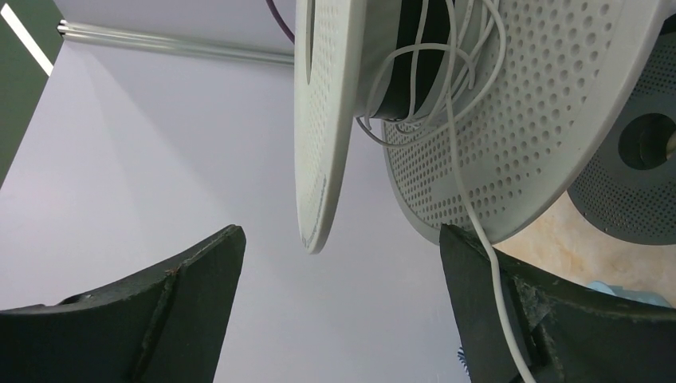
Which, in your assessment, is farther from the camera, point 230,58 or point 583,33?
point 230,58

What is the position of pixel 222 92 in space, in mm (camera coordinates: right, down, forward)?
(-300, -245, 846)

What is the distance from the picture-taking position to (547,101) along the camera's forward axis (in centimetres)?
9.7

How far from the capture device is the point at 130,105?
77.9cm

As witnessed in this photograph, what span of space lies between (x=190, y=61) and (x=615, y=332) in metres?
0.982

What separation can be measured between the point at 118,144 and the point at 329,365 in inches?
24.94

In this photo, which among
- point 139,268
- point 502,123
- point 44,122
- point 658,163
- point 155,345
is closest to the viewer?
point 155,345

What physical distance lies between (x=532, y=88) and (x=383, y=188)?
721 mm

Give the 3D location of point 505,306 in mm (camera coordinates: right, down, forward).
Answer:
(44, 31, 93)

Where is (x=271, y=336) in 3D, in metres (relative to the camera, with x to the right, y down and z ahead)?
(-0.135, 0.271, 0.642)

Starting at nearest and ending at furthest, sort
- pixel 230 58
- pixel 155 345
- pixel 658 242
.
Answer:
pixel 155 345
pixel 658 242
pixel 230 58

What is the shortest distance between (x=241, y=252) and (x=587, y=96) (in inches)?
5.17

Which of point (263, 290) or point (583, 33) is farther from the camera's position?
point (263, 290)

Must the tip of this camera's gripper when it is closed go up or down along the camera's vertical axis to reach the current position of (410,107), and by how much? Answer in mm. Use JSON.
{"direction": "up", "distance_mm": 59}

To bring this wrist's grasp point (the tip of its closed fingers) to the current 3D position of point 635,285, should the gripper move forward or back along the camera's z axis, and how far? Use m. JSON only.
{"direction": "forward", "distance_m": 0.246}

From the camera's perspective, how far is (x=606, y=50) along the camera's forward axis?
0.267 feet

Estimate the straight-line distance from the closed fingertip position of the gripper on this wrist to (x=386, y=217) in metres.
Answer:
0.651

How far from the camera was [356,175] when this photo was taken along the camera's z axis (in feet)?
2.705

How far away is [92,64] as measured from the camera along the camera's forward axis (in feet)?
2.640

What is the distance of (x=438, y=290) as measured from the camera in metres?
0.740

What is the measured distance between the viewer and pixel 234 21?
81.9cm

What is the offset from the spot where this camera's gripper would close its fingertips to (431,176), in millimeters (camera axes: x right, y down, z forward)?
(40, -26, 7)

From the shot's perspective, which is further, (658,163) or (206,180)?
(206,180)

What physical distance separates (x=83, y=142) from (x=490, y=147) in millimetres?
859

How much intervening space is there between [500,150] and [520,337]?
59 millimetres

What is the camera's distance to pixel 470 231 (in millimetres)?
130

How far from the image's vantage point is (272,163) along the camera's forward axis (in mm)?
792
